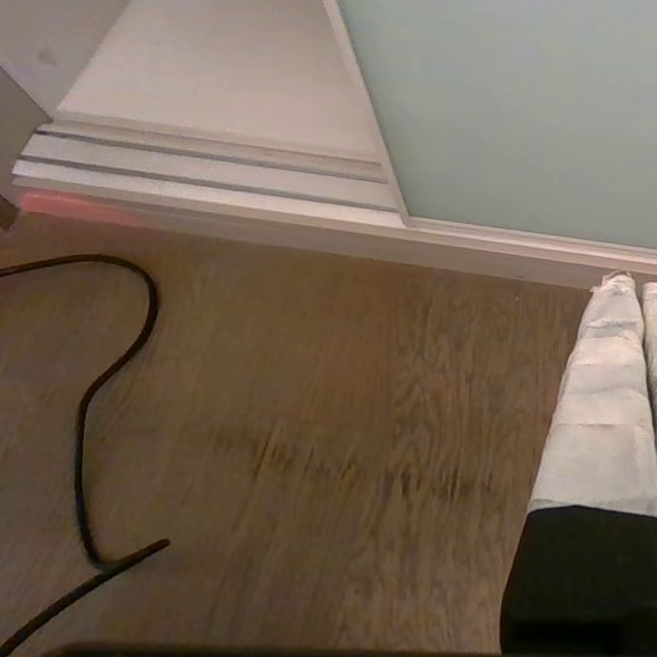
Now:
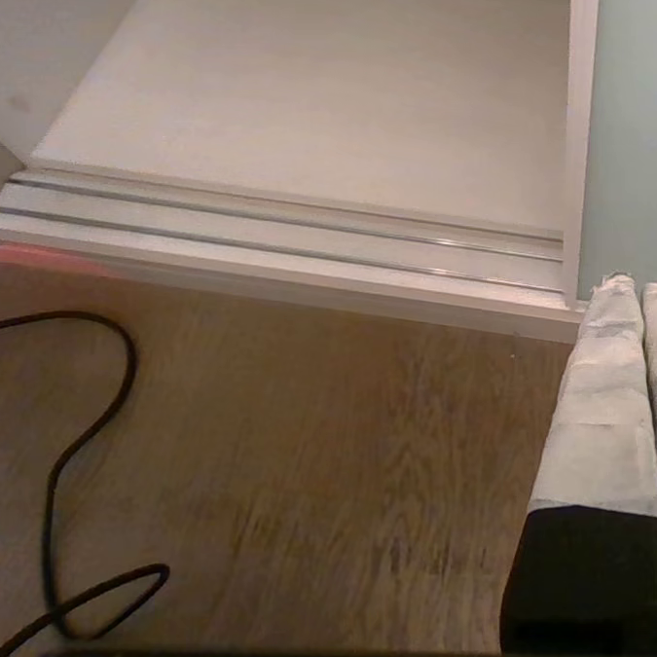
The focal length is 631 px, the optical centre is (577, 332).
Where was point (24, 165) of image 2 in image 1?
[51, 118]
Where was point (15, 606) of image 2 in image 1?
[47, 524]
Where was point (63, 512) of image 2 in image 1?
[91, 440]
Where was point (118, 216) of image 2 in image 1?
[140, 165]
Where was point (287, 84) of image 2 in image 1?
[300, 43]
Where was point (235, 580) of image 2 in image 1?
[254, 502]
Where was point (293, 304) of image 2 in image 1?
[307, 250]
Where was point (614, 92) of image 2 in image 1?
[614, 15]
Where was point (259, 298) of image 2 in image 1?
[274, 245]
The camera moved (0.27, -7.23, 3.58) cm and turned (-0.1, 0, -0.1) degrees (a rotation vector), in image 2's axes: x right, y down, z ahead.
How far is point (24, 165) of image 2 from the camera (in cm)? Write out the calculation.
Same point in image 1: (51, 118)
Lens distortion: too large to triangulate
Estimated depth ≈ 75.2 cm
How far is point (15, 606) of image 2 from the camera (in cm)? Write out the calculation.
Same point in image 1: (47, 524)
Lens distortion: too large to triangulate
Estimated depth ≈ 61.8 cm
